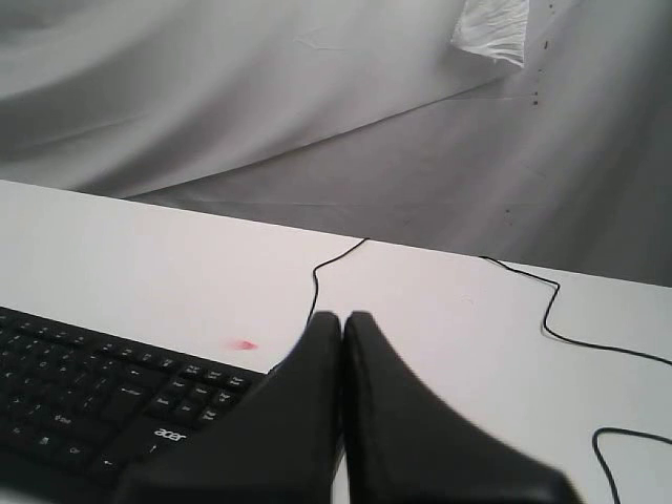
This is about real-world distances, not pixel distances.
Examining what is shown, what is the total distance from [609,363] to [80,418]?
0.43 meters

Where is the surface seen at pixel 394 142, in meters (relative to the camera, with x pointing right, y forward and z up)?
(0.122, 1.076, 0.184)

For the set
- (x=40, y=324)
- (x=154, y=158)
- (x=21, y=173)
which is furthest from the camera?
(x=21, y=173)

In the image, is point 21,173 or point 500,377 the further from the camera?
point 21,173

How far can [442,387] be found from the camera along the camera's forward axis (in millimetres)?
428

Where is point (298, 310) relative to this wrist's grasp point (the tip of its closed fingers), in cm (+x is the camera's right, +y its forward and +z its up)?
(-4.0, 41.4, -4.9)

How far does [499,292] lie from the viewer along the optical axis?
1.900ft

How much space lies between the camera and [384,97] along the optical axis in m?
1.04

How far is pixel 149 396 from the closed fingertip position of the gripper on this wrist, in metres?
0.31

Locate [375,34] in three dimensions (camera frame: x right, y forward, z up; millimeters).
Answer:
(77, 1003, 379)

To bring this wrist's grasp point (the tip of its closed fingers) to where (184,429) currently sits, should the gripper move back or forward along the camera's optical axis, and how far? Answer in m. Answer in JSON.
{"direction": "forward", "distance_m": 0.235}

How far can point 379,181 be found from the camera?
3.645 feet

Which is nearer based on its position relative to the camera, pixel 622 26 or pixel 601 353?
pixel 601 353

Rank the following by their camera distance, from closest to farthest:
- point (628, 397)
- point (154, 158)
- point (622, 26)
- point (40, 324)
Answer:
point (628, 397)
point (40, 324)
point (622, 26)
point (154, 158)

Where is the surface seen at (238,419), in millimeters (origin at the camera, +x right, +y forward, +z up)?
(-13, 70, -25)

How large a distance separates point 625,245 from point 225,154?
2.827 ft

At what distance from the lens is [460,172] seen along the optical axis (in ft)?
3.50

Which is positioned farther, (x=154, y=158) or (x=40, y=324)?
(x=154, y=158)

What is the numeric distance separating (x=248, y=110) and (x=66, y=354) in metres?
0.79

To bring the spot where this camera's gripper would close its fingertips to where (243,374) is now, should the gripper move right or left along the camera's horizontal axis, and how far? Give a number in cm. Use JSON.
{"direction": "left", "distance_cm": 7.4}

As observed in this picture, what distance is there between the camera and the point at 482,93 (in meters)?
1.01

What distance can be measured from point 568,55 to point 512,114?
0.452ft

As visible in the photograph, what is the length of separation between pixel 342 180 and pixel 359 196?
5.2 cm

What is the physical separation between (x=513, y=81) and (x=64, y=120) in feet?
3.29

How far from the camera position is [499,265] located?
0.64m

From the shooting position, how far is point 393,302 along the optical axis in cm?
54.9

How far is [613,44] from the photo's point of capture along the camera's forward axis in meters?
0.93
